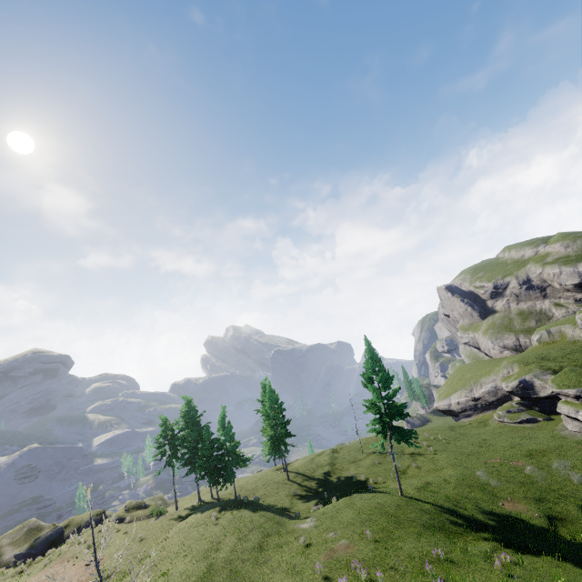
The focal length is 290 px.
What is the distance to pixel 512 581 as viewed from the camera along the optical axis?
16.0 metres

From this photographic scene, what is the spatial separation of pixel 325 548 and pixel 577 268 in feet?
210

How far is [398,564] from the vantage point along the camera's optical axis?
61.4ft

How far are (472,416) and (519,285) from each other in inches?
1256

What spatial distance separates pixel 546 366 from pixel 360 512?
37.2m

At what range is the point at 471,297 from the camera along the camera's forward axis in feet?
248

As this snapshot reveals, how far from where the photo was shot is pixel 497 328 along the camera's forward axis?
63.2 m

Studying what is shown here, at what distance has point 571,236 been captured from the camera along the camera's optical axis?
6066 cm

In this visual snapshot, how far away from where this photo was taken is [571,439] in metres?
32.9

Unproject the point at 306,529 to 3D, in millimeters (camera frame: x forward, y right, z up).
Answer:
(24547, 1342, -20136)

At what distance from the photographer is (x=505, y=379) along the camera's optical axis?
47.9m

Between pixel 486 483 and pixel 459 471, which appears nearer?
pixel 486 483

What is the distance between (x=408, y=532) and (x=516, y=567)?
667cm

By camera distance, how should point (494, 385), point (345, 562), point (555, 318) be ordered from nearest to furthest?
point (345, 562), point (494, 385), point (555, 318)

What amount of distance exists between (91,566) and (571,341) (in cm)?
6966

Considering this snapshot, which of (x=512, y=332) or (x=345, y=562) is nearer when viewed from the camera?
(x=345, y=562)

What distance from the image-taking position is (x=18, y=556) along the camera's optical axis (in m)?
39.7

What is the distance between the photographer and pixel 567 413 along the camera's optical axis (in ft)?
113

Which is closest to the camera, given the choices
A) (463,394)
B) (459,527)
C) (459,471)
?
(459,527)

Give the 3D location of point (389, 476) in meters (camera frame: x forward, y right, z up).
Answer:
(34.84, 11.81, -22.27)

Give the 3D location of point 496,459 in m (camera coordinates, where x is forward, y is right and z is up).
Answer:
(32.78, 23.10, -19.00)

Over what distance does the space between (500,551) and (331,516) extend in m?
12.5
